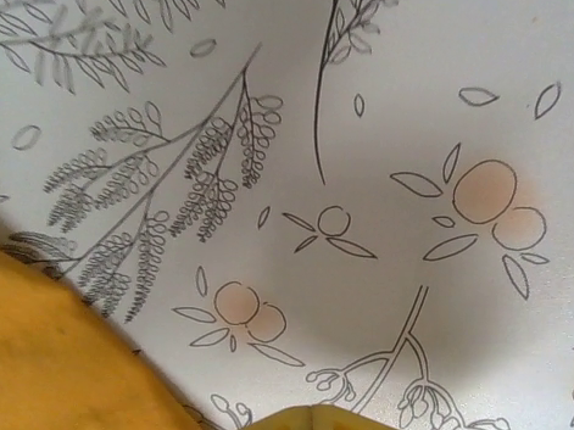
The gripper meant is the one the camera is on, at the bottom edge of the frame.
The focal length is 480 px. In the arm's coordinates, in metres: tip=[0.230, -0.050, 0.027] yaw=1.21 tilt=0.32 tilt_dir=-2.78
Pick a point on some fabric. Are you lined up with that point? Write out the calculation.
Fabric: pixel (38, 412)
Going straight down, the gripper lands at: (325, 389)
Gap right in the picture ≈ -0.059 m
Gap up in the picture ≈ -0.001 m
Picture right, in the arm's axes = (cos(yaw), sin(yaw)) = (cos(1.21), sin(1.21)) = (0.353, 0.936)
Picture up, in the arm's axes = (-sin(yaw), cos(yaw)) = (-0.936, 0.353)
Move = gap right × picture right + gap up × picture up = -0.059 × (0.353, 0.936) + (-0.001) × (-0.936, 0.353) = (-0.020, -0.056) m
New position = tip + move = (0.230, -0.050) + (-0.020, -0.056) = (0.210, -0.106) m
Length of the move = √((-0.020)² + (-0.056)²) = 0.059 m
Lined up (within 0.02 m)? 0.059 ≥ 0.02, so no
